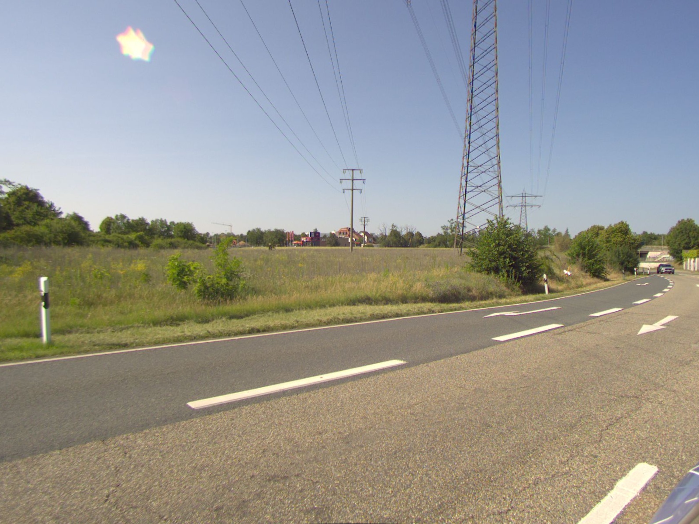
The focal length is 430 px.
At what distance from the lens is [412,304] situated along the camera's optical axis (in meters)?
14.7

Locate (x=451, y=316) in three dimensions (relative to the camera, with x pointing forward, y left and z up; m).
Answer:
(11.90, -2.79, -1.43)

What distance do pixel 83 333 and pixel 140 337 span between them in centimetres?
152

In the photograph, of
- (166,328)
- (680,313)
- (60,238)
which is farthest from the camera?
(60,238)

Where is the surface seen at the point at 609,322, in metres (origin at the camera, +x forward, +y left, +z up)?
(10.81, -6.52, -1.46)

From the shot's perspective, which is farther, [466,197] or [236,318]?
[466,197]

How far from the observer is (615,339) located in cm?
821

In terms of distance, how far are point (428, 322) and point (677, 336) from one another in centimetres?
507

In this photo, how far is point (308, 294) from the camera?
14568 mm

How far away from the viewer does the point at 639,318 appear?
11.6 meters

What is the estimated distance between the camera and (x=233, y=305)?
37.6 feet

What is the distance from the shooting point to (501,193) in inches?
2235

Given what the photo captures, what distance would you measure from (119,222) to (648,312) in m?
83.6

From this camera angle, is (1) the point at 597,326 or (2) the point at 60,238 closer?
(1) the point at 597,326

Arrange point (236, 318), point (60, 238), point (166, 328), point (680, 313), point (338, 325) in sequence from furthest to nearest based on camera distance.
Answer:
point (60, 238) > point (680, 313) > point (236, 318) > point (338, 325) > point (166, 328)

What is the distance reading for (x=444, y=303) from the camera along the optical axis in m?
15.9

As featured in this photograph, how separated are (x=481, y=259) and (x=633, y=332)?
1583 centimetres

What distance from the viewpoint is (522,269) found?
78.0 feet

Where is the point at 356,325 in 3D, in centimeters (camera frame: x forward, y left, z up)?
(1011, -16, -141)

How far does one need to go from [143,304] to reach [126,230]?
75610mm

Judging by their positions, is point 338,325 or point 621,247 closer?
point 338,325

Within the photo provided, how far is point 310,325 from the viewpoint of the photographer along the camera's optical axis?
9853 mm

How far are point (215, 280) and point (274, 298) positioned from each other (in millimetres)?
2356
